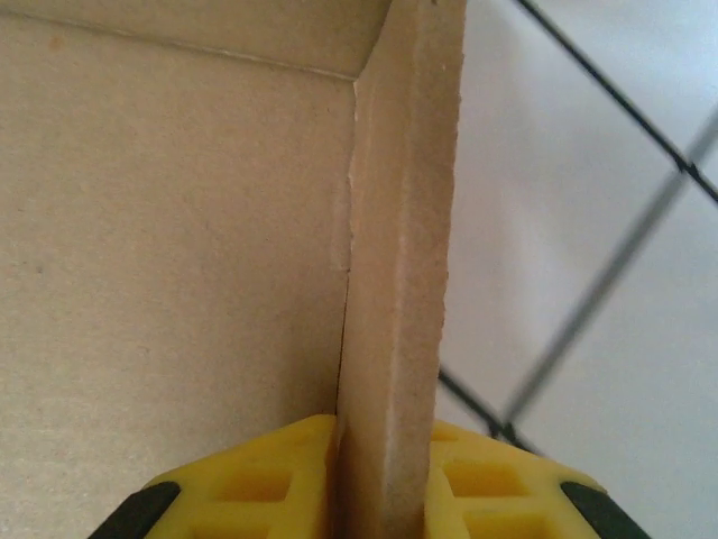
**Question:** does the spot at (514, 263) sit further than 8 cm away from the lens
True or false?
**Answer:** true

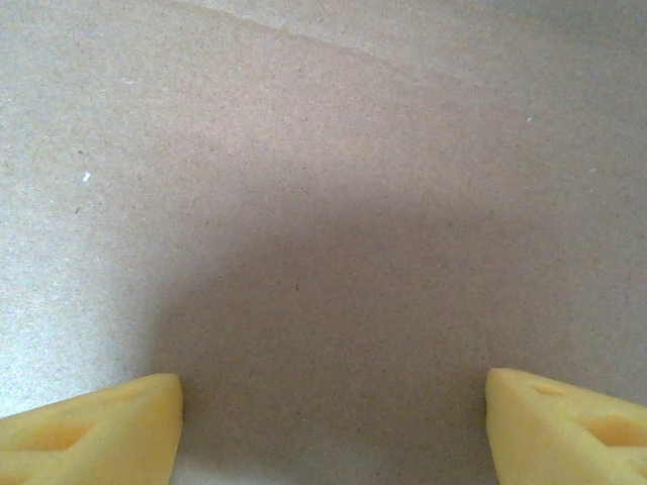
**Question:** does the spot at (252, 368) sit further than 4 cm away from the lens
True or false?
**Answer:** true

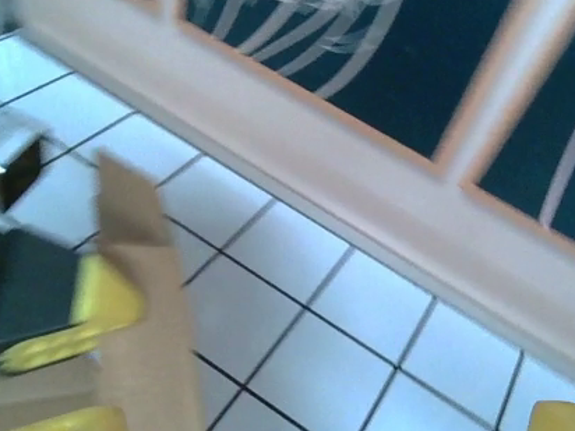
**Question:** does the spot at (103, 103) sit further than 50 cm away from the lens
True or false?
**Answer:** true

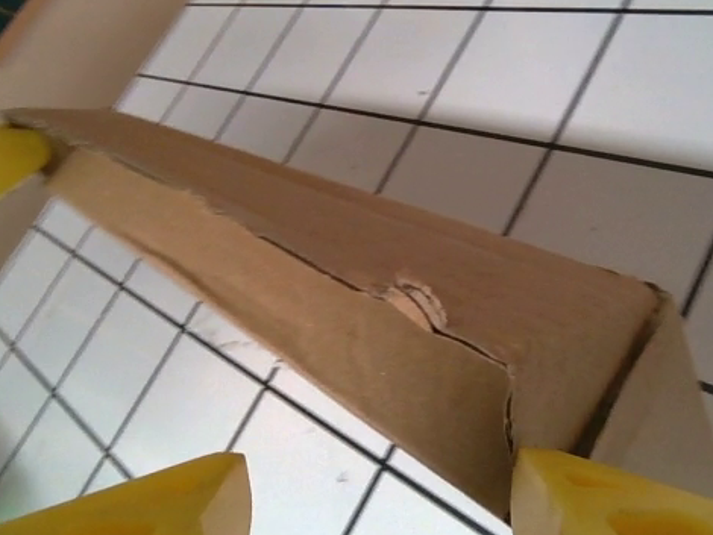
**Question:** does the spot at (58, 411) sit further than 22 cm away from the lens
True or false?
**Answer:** true

